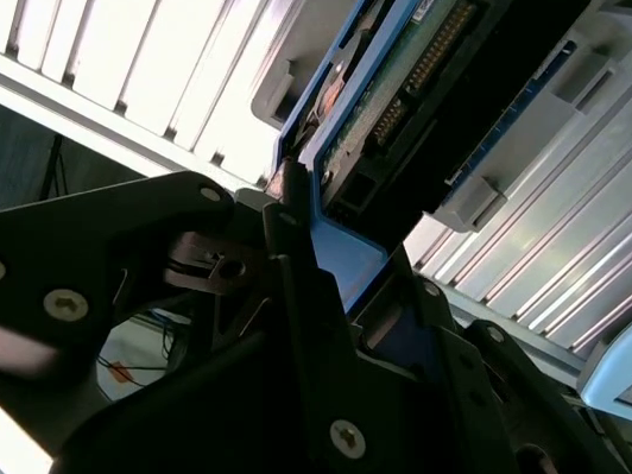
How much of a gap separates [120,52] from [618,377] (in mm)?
511

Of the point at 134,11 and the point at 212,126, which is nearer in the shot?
the point at 134,11

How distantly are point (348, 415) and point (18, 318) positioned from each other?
48 millimetres

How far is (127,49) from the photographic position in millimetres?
325

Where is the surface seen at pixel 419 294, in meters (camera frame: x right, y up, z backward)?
(0.027, -0.015, -0.122)

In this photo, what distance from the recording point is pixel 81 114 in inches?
13.79

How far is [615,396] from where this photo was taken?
0.461 m

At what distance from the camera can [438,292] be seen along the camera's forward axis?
12.8 centimetres

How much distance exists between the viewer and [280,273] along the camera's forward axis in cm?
9.2

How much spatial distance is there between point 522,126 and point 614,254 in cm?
16.7

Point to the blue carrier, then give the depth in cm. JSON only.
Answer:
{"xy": [336, 261], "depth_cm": 13.4}

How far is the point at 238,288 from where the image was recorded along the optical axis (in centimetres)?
10.9

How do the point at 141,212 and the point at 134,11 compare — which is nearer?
the point at 141,212

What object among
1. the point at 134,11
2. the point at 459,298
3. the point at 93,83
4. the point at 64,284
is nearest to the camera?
the point at 64,284

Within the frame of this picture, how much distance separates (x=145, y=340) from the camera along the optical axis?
1.376m

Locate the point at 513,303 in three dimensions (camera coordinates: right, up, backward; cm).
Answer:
(18.7, -6.3, -45.0)

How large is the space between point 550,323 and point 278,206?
0.429m

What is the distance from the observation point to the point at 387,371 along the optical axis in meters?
0.089
